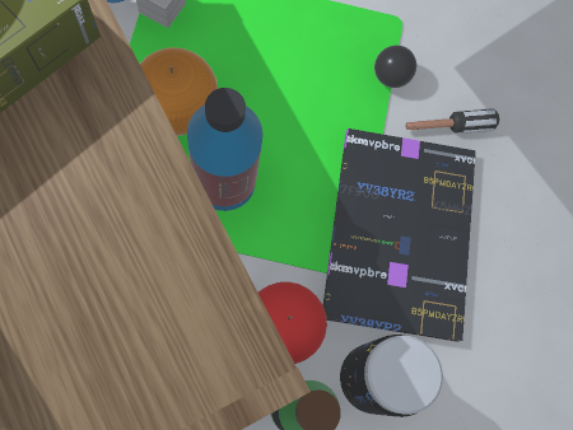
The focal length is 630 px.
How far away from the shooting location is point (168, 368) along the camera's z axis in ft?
0.97

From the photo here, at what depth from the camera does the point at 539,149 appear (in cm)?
66.6

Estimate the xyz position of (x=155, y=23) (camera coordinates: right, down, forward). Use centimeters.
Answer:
(-13.7, -20.1, 66.1)

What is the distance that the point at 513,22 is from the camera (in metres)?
0.71

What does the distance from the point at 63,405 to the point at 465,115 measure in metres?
0.49

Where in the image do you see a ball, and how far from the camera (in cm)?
(395, 66), 62.9 cm

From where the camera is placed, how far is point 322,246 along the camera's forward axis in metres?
0.61

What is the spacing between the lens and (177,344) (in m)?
0.30

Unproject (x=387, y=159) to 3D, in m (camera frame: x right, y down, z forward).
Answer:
(0.101, -0.055, 0.631)

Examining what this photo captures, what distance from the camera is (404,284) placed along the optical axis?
597 millimetres

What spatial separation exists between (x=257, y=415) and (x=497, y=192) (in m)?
0.44

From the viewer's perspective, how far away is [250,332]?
0.998ft

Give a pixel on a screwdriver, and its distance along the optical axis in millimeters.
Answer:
(462,121), 642 millimeters

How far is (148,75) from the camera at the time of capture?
0.56m

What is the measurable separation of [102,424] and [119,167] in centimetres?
12.6
